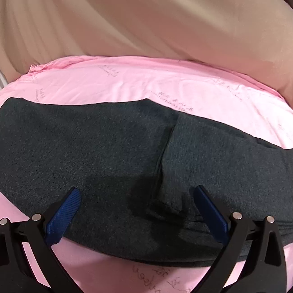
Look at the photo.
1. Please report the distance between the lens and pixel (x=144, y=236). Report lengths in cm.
10.1 centimeters
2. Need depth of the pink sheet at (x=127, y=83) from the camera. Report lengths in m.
0.305 meters
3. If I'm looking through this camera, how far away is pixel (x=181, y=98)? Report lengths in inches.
10.7 inches
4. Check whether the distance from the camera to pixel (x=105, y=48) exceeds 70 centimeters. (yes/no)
No
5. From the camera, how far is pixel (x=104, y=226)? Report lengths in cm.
10.4 centimeters
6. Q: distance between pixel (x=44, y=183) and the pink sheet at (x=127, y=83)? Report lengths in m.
0.277 meters
